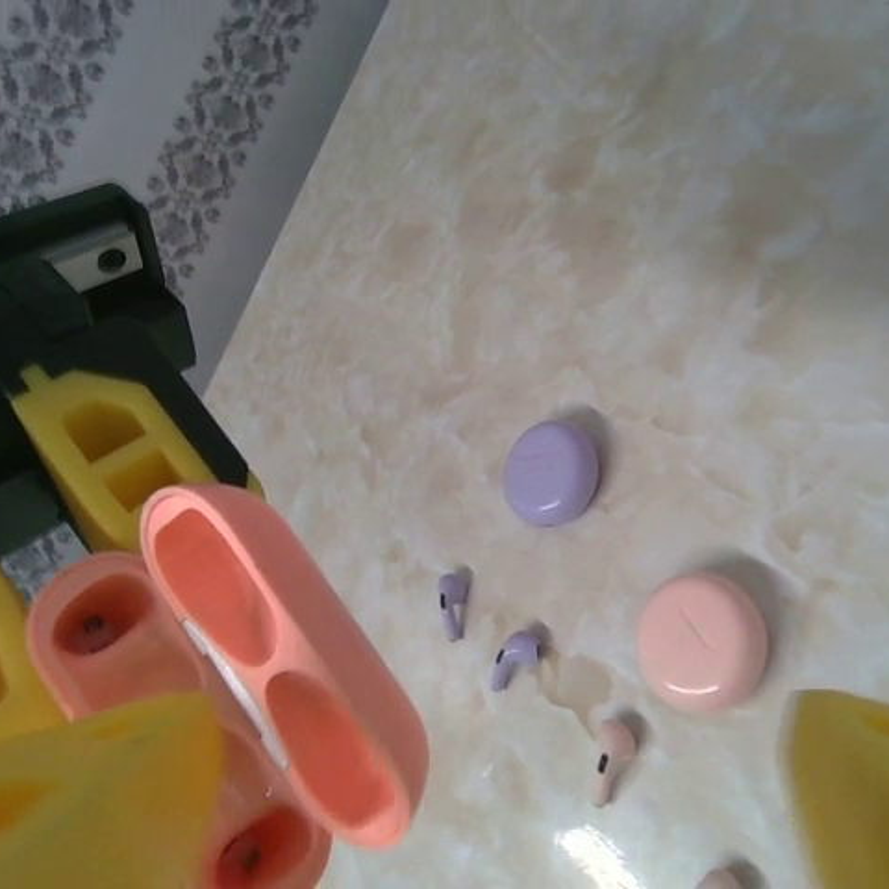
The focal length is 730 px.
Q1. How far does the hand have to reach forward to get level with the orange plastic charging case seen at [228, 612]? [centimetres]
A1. around 2.1 cm

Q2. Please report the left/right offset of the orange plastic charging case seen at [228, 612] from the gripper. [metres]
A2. left 0.042 m

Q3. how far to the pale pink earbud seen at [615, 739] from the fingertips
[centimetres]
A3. around 20.4 cm

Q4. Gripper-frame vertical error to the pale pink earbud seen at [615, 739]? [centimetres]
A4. down 14.8 cm

